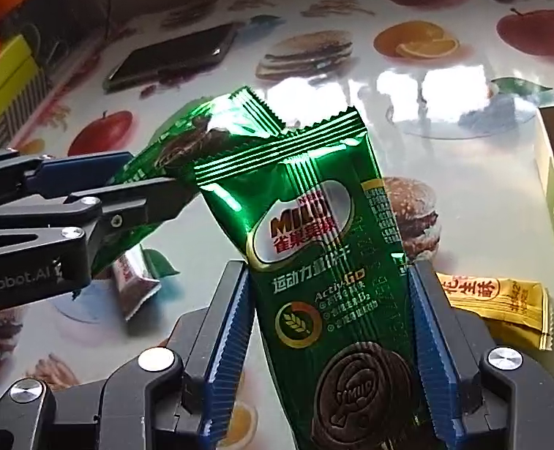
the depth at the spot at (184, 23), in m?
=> roughly 0.558 m
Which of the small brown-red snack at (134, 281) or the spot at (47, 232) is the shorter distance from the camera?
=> the spot at (47, 232)
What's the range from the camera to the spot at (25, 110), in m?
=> roughly 0.567 m
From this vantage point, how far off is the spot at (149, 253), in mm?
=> roughly 307 mm
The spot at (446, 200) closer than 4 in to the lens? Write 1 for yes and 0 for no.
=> 0
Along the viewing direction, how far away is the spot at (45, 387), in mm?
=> roughly 75 mm
